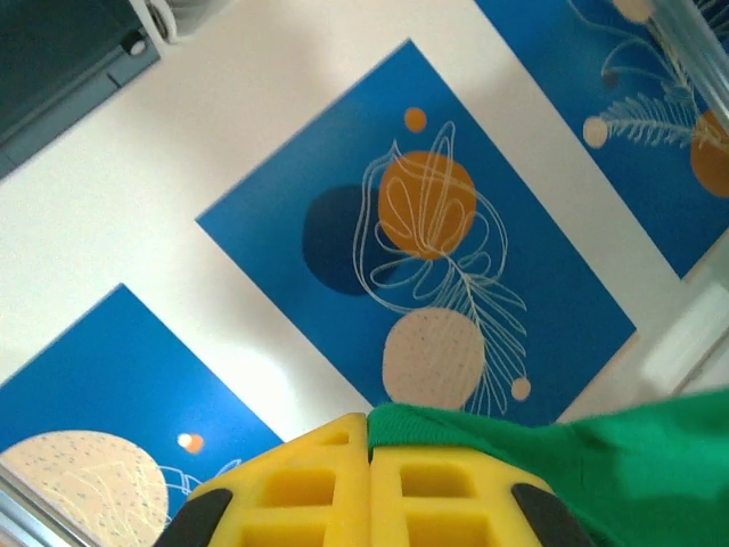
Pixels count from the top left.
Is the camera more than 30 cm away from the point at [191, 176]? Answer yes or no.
yes
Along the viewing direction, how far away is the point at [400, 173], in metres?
In this image, the depth of the point at [400, 173] is roughly 0.667 m.
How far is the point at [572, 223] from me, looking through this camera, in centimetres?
The point at [572, 223] has a depth from the camera of 73.4 cm.
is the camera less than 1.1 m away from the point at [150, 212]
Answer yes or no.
yes
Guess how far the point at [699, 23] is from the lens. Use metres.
The z-distance from the camera to the point at [699, 23] is 0.740 m.
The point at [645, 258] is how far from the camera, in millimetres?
Looking through the camera, the point at [645, 258] is about 768 mm away.
